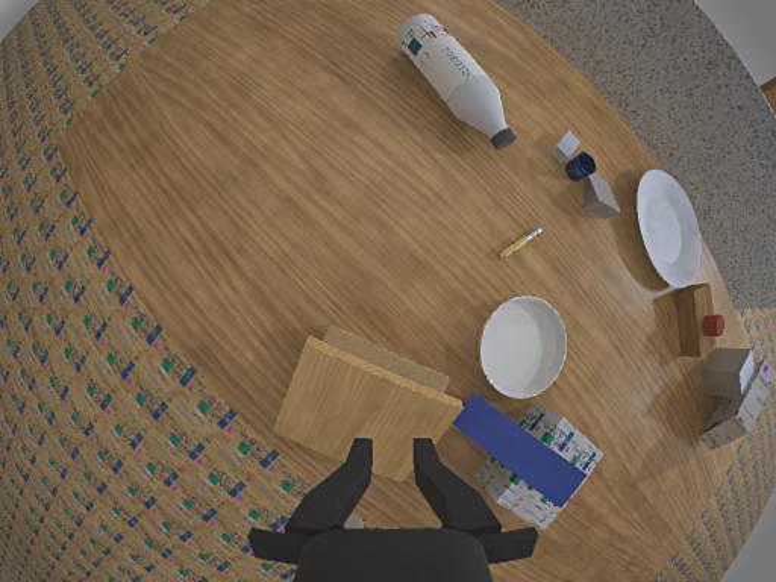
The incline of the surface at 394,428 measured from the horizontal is 27 deg.
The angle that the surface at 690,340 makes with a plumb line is 1 deg.
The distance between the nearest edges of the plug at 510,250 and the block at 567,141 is 0.113 metres.
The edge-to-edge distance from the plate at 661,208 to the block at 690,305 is 0.008 metres.
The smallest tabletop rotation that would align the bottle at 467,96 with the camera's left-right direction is 60 deg.
